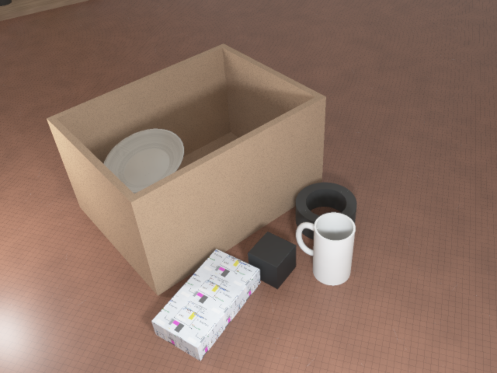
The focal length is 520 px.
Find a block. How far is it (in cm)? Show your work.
Position in the image: (273, 259)
Edge pixels: (255, 244), (290, 272)
Size in the image = sqrt((290 - 255)^2 + (272 - 244)^2) = 45 px
Physical size ≈ 8.0 cm
Depth = focal length * physical size / size in the image = 520 * 8.0 / 45 = 92.4 cm
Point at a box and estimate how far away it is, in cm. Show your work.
Position in the image: (206, 304)
Edge pixels: (173, 344), (238, 259)
Size in the image = sqrt((238 - 173)^2 + (344 - 259)^2) = 107 px
Physical size ≈ 17.6 cm
Depth = focal length * physical size / size in the image = 520 * 17.6 / 107 = 85.5 cm
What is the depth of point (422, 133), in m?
1.191
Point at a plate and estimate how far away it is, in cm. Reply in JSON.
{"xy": [145, 158], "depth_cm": 99.8}
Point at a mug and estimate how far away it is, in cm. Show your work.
Position in the image: (330, 252)
Edge pixels: (325, 214), (325, 284)
Size in the image = 284 - 214 = 70 px
Physical size ≈ 12.2 cm
Depth = focal length * physical size / size in the image = 520 * 12.2 / 70 = 90.6 cm
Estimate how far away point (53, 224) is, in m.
1.035
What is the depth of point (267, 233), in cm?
90.3
